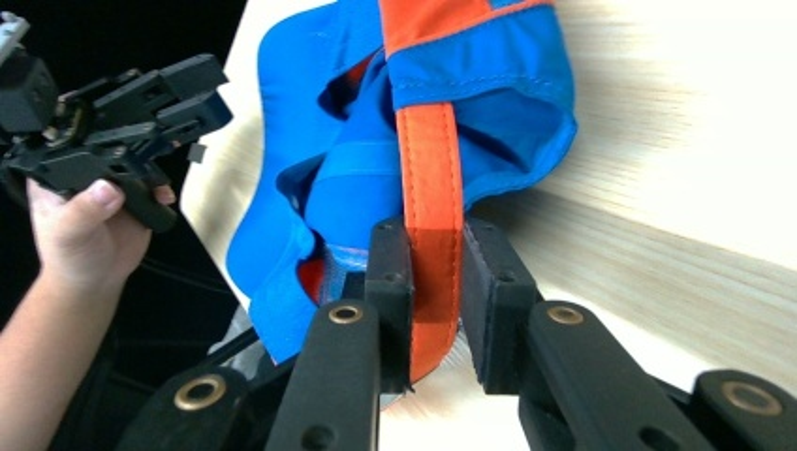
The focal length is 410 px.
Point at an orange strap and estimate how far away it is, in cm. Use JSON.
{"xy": [423, 121], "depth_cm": 10.1}
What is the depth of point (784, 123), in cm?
10.1
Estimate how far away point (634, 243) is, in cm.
11.9
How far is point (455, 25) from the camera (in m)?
0.105
